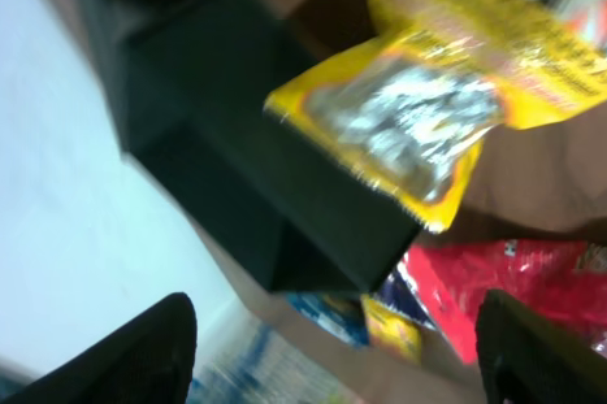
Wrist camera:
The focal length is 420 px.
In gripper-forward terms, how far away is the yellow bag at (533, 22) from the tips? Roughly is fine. Approx. 6 cm.
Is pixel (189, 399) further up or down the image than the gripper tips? In the image, pixel (189, 399) appears further down.
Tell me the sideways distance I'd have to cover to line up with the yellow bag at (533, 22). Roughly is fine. Estimate: 6 cm right.
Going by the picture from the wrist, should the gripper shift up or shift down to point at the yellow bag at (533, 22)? Head up to aim at the yellow bag at (533, 22).
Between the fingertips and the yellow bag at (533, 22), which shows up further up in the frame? The yellow bag at (533, 22) is further up in the frame.
